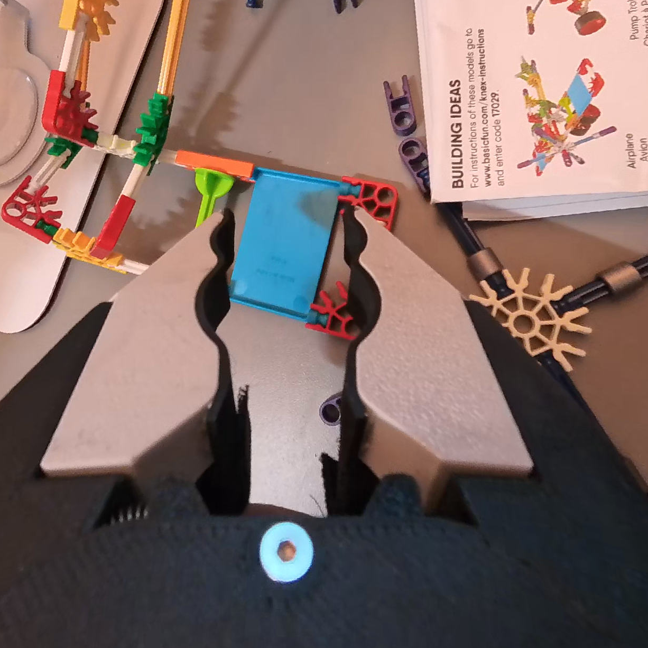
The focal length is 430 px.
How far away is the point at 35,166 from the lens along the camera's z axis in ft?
0.73

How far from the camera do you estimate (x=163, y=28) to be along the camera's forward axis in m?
0.20

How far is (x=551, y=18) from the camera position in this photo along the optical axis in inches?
5.37

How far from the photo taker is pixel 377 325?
89 mm

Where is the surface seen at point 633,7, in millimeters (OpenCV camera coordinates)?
(99, -103, 130)

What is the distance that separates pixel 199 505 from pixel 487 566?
36 millimetres

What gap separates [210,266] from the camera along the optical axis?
0.10 m

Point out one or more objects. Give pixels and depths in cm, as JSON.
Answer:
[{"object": "worktop", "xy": [304, 78], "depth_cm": 18.0}, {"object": "red corner connector", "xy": [371, 194], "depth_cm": 17.1}, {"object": "cream snowflake connector", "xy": [530, 320], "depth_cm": 15.6}, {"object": "instruction booklet", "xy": [606, 24], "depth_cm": 13.2}, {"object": "blue panel", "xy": [283, 244], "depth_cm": 17.7}]

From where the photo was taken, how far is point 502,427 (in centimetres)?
7.3

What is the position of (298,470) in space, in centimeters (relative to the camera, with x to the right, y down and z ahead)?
(-1.1, 5.6, 18.2)

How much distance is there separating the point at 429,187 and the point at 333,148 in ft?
0.15

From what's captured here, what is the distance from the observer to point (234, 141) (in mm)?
190

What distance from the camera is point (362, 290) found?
0.338 feet
